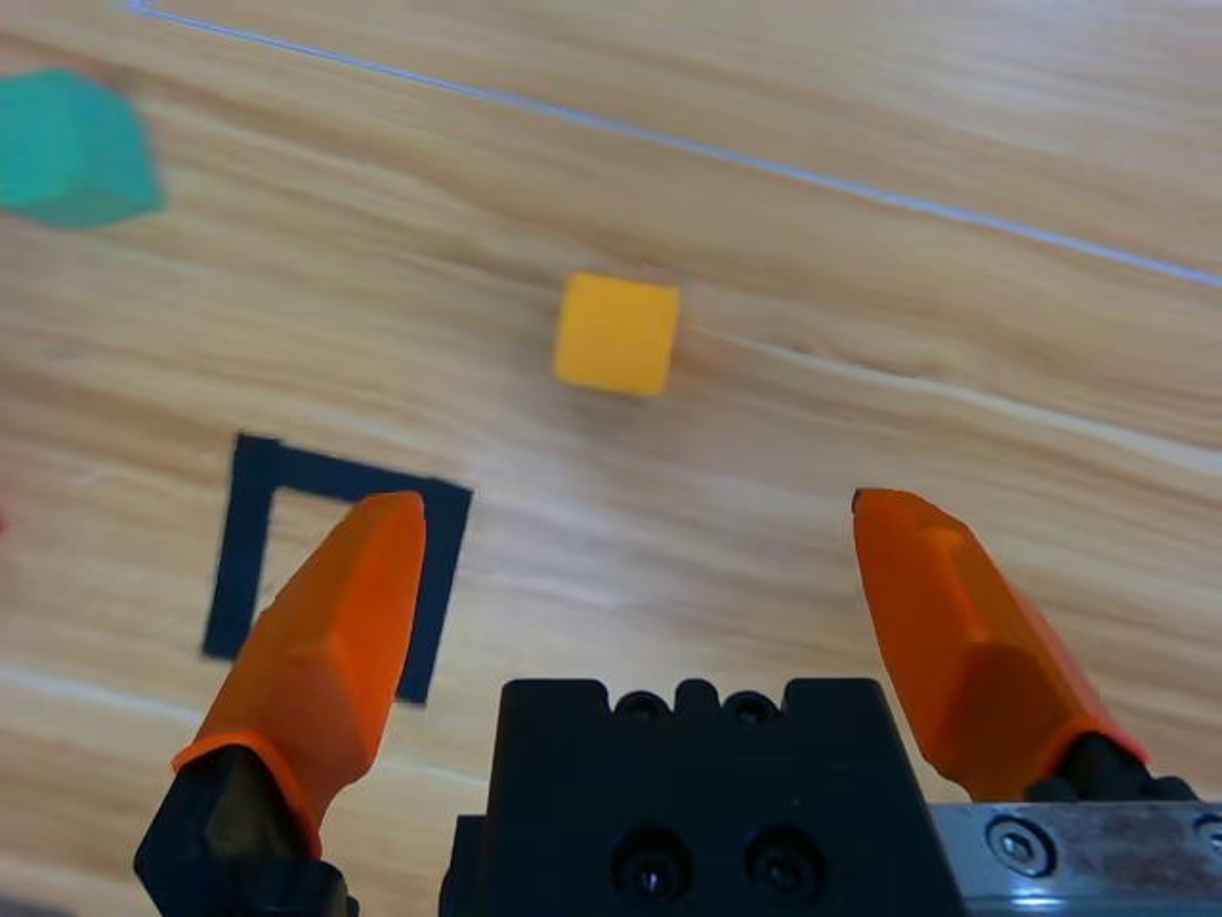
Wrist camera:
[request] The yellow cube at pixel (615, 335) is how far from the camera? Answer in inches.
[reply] Approximately 10.4 in.
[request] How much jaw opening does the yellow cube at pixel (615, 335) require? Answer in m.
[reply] Approximately 0.041 m.
